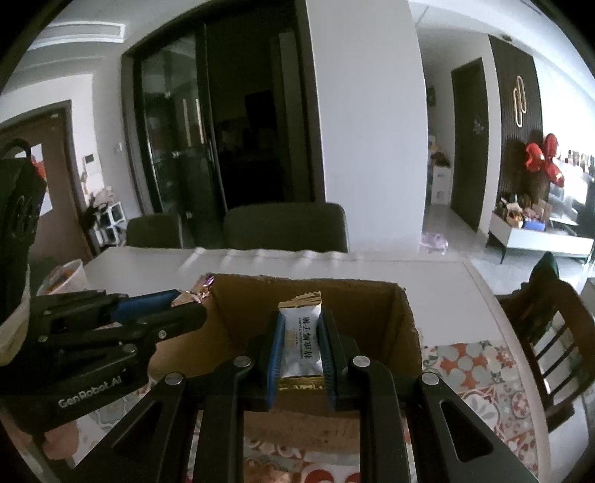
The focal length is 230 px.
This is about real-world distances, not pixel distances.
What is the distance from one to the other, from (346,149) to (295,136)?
365 millimetres

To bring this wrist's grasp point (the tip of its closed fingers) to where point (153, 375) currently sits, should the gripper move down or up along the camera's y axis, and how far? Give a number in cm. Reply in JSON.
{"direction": "down", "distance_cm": 7.2}

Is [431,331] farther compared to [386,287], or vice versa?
[431,331]

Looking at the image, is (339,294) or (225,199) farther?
(225,199)

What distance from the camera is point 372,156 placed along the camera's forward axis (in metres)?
1.118

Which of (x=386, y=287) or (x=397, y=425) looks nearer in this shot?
(x=397, y=425)

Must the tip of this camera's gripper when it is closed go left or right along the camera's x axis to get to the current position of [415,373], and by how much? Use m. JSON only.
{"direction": "right", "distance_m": 0.084}

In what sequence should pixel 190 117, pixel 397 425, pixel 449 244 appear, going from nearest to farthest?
pixel 397 425 < pixel 190 117 < pixel 449 244

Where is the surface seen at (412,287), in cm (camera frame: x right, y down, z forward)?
(23.3, 6.6, 43.4)

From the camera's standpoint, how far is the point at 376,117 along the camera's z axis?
100.2cm

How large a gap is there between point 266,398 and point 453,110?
369.4 cm

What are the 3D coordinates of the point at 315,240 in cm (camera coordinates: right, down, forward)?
(3.9, -4.0, 62.4)

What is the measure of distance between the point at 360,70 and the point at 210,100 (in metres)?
0.974

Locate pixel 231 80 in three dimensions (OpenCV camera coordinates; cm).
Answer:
(-46.0, -116.6, 113.8)

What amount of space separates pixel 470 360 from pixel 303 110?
1.388 metres

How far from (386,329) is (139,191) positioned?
203.0 centimetres

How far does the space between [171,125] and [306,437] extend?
1898mm

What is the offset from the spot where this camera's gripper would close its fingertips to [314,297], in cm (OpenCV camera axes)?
(0.7, -1.2, 0.3)

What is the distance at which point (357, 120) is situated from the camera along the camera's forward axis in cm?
103.5

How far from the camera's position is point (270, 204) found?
65.6cm

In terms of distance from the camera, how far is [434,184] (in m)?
2.798

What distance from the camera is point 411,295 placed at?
0.414m

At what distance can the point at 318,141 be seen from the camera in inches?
44.50

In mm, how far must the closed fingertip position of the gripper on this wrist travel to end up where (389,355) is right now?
155

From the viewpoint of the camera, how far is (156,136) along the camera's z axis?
137.7 centimetres

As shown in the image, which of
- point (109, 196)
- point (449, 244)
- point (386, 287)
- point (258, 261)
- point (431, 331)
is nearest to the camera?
point (386, 287)

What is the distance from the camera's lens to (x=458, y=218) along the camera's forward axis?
2529mm
